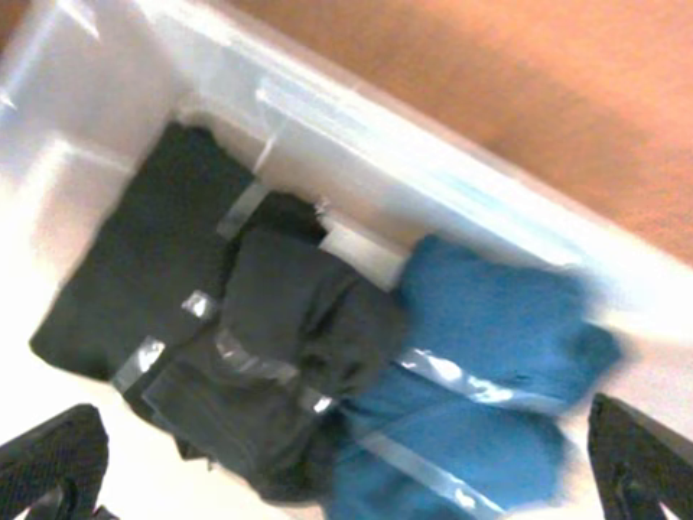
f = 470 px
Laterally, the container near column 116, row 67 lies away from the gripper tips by 0.131 meters to the left.
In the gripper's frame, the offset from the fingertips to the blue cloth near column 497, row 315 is 0.091 meters to the right, 0.063 meters down and 0.148 meters forward.
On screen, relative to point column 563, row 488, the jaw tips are higher.
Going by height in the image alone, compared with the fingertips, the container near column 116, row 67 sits higher.
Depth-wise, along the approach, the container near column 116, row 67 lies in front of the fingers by 0.234 meters.
